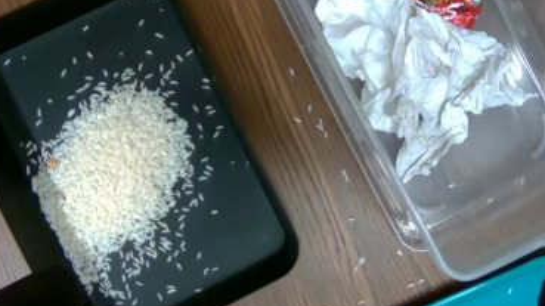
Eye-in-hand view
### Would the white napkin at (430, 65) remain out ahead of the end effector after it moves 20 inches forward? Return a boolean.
false

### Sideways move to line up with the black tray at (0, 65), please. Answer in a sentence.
With respect to the gripper tips, the lateral displacement of the black tray is 10.0 inches left.

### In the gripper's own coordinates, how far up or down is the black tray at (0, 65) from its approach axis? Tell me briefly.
It's 2.3 inches down.

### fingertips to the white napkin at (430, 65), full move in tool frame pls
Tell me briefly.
Go 3.7 inches right, 2.2 inches down and 11.5 inches forward.

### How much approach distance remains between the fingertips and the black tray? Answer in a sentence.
In the pointing direction, the distance still to close between the jaws and the black tray is 11.7 inches.

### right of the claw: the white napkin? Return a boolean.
true

